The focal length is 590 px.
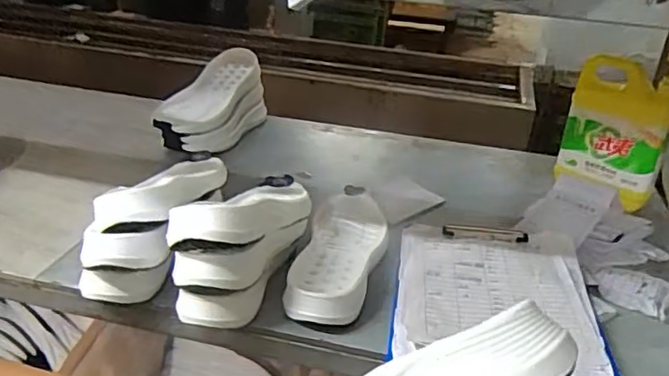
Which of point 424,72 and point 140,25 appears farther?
point 140,25

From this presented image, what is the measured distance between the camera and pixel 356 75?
2.14 m

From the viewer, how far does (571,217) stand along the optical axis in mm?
844

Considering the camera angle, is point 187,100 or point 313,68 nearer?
point 187,100

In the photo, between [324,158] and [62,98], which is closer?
[324,158]

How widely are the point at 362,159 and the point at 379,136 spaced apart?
0.12 meters

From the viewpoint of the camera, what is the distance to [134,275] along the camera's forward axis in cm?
63.5

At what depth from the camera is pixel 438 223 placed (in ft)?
2.84

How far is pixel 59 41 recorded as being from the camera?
2.33 meters

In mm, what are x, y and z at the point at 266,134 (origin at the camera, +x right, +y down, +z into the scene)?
(-134, -105, 1161)

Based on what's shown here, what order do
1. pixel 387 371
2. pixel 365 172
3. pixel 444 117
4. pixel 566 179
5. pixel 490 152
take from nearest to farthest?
pixel 387 371 → pixel 566 179 → pixel 365 172 → pixel 490 152 → pixel 444 117

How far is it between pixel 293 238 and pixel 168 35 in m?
2.02

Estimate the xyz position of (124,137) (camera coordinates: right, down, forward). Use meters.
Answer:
(-0.392, -0.095, 1.102)

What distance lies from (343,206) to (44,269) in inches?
15.47

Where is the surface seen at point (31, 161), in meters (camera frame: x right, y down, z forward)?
(-0.508, -0.044, 0.988)

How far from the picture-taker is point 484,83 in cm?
212.5

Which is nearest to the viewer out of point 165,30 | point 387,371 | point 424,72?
point 387,371

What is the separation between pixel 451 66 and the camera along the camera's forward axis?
7.321 feet

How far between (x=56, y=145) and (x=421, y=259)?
0.69m

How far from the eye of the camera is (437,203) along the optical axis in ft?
3.04

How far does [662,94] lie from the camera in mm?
844

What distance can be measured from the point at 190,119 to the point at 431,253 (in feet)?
1.73

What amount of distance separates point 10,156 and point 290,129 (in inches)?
19.82
